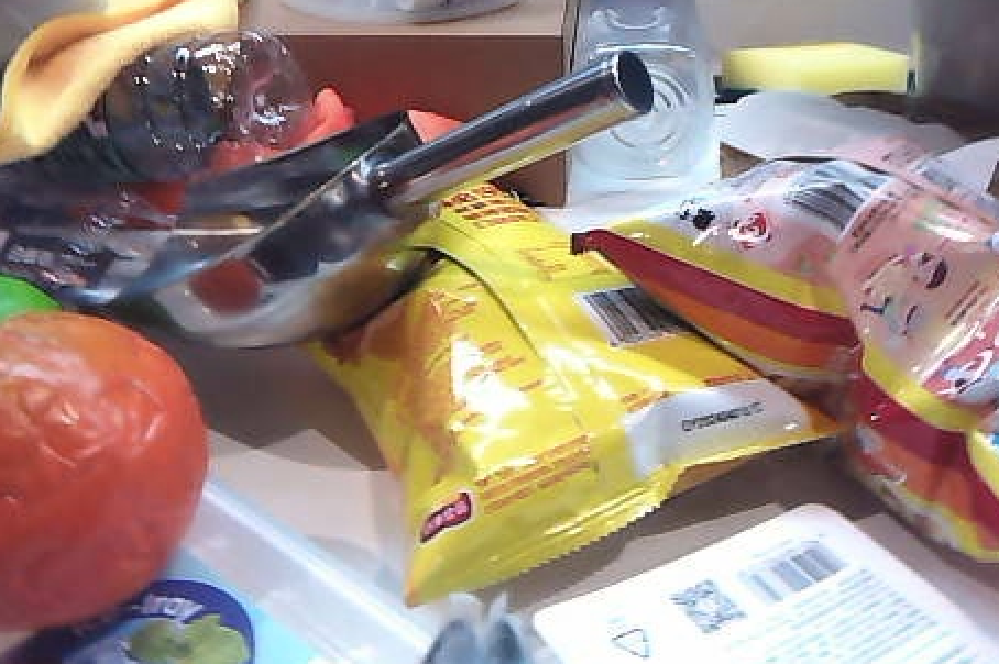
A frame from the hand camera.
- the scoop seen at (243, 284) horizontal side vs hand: left
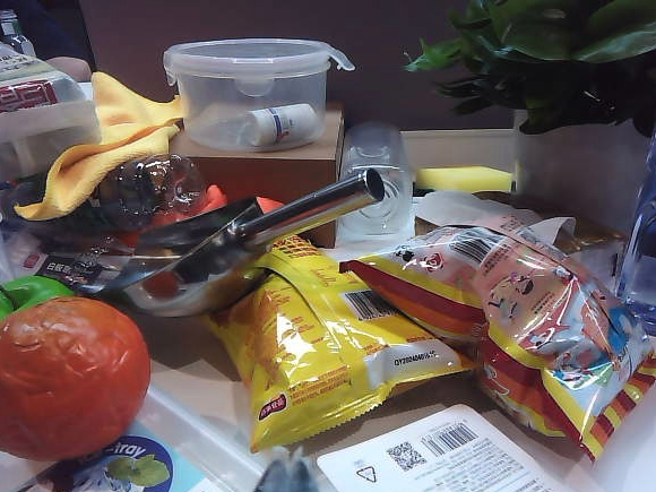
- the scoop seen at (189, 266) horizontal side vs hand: left
